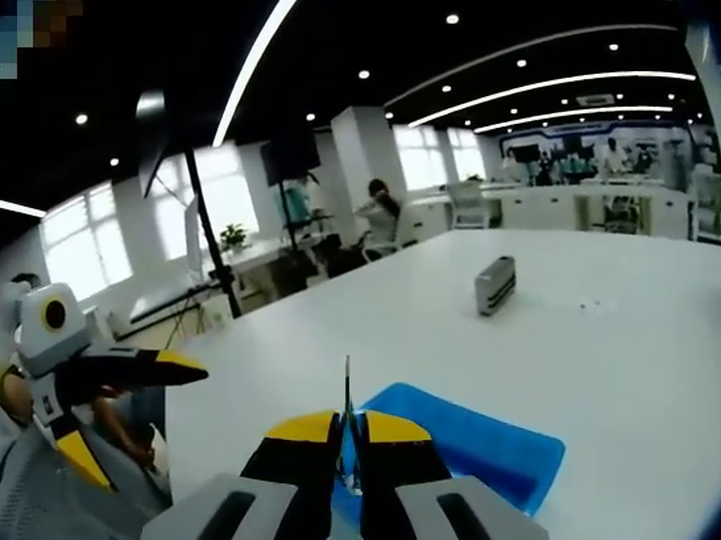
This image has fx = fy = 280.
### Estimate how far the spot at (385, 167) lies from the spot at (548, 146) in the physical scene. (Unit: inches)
148.1

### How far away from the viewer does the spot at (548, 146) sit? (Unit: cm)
445.5

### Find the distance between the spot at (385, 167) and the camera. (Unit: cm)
406.5

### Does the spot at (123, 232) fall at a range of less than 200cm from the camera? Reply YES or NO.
NO

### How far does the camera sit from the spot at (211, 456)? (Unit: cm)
23.1

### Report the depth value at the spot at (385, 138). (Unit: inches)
158.4

